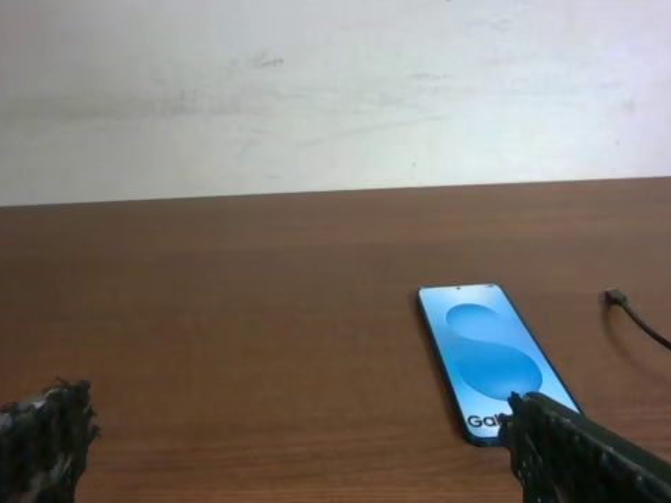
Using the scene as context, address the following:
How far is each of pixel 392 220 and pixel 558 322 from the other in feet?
0.73

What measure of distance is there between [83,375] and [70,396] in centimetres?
28.9

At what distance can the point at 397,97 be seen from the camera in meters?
0.57

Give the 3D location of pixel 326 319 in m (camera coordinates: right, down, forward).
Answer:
(-0.008, 0.058, 0.388)

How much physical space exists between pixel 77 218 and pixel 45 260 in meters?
0.11

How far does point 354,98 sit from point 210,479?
17.96 inches

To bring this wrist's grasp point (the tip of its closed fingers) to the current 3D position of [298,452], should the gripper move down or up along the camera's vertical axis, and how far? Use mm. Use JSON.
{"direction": "down", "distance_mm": 90}

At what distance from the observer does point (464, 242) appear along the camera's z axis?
0.50 m

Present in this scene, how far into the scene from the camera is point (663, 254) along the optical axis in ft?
1.53

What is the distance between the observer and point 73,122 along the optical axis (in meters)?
0.56

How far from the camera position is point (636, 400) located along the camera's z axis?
1.020 ft

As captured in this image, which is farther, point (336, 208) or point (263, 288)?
point (336, 208)

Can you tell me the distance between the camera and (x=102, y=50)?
20.51 inches

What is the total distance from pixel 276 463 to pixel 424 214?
363 millimetres

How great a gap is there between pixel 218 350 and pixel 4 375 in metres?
0.17

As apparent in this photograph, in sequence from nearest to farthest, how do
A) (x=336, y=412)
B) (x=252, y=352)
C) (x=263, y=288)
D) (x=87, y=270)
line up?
(x=336, y=412), (x=252, y=352), (x=263, y=288), (x=87, y=270)

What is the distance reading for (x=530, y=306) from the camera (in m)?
0.40

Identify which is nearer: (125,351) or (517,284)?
(125,351)

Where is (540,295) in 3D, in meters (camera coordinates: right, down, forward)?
(0.181, 0.039, 0.413)

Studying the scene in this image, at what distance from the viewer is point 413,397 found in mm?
315

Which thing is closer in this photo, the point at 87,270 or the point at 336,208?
the point at 87,270

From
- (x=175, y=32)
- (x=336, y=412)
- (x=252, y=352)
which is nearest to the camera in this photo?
(x=336, y=412)

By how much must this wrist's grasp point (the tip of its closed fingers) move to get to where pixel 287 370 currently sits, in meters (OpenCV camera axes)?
(-0.029, 0.055, 0.241)

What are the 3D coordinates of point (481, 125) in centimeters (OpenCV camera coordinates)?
(18.6, -16.2, 59.2)

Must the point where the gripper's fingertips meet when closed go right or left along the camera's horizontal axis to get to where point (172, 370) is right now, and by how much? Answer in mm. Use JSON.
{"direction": "left", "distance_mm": 117}

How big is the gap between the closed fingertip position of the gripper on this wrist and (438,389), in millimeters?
247

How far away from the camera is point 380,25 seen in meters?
0.53
